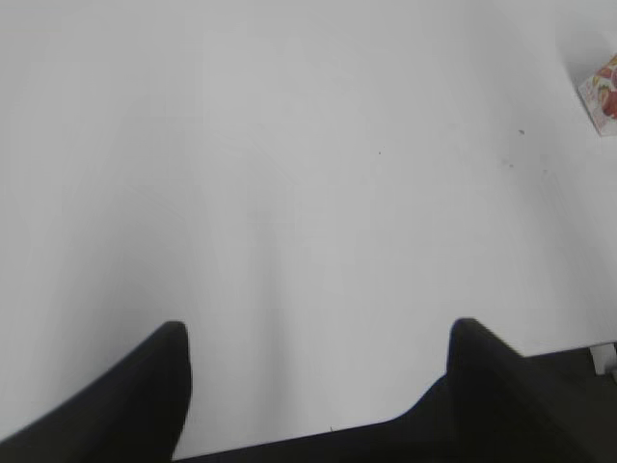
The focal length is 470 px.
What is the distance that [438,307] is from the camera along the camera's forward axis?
35.1cm

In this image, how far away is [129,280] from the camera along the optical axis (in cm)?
34.9

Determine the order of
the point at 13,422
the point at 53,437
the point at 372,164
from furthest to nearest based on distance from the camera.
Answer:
the point at 372,164 → the point at 13,422 → the point at 53,437

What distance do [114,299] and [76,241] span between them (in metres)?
0.056

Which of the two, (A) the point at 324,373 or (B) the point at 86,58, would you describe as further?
(B) the point at 86,58

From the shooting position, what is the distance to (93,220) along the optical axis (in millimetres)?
367

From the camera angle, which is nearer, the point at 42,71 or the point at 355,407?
the point at 355,407

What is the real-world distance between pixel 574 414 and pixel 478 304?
0.290 metres

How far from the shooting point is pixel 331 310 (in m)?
0.346

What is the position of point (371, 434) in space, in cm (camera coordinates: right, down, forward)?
(3.9, 14.1, 31.1)

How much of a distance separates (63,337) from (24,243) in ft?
0.265

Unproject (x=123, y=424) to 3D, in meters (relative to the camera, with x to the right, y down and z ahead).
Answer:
(-0.032, 0.035, 0.081)

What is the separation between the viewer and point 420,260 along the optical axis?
367 mm

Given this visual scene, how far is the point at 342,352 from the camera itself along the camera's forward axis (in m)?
0.332

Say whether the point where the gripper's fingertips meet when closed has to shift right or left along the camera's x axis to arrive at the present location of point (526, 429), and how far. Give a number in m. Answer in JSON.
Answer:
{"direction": "right", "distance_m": 0.035}

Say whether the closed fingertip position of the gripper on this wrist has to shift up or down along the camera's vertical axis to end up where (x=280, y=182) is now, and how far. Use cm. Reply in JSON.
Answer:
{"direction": "up", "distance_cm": 6.2}

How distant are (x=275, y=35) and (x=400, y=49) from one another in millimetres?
125

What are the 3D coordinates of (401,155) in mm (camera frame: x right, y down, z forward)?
(78, -54, 412)

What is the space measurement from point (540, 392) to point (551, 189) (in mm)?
364

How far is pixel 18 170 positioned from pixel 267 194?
0.200 metres

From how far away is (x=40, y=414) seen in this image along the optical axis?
308 millimetres

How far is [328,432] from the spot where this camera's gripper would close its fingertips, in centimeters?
22.0

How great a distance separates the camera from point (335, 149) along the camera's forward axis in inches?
16.19

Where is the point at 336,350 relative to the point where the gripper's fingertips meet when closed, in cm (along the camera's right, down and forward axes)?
(1.6, 6.1, 21.2)

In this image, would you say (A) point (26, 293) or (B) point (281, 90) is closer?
(A) point (26, 293)

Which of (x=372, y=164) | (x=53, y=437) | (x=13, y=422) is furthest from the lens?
(x=372, y=164)

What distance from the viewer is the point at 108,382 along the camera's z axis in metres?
0.088
